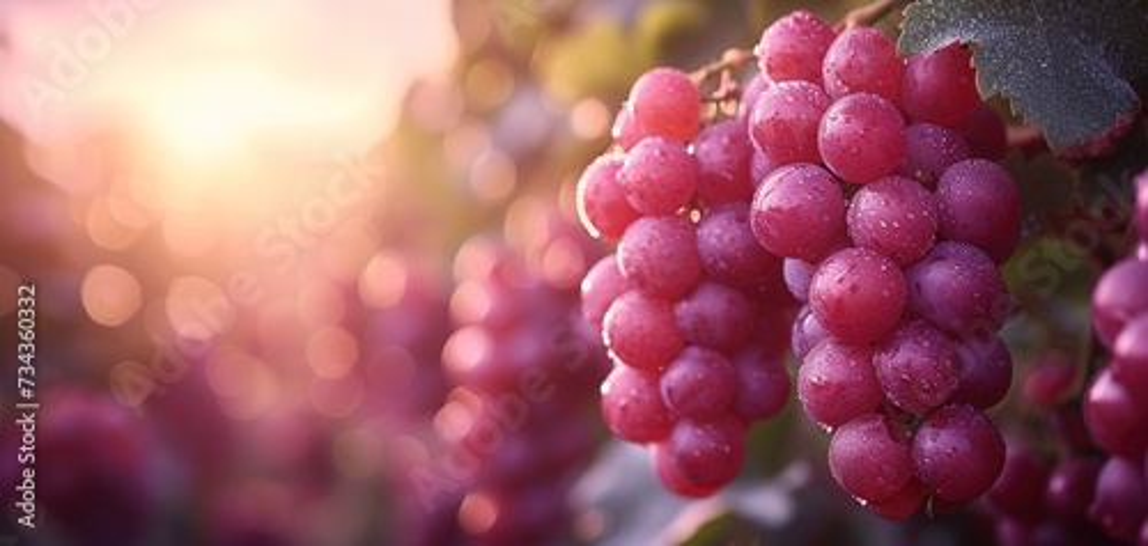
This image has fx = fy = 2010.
Q: Give me the depth of the single grape at (958, 290). I need it in centimeters. Return JSON.
A: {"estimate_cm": 44.0}
Q: How far is pixel (898, 193) from me, looking through this camera (centimeters)? Return JSON.
A: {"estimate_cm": 44.8}
Q: How far does pixel (664, 356) lie from the point of view of this shot (centimeters)? Return JSON.
A: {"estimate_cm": 50.0}
Q: How far into the scene is the bunch of grapes at (887, 255), counting from the camera (centimeters)? Return JSON.
A: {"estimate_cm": 44.7}
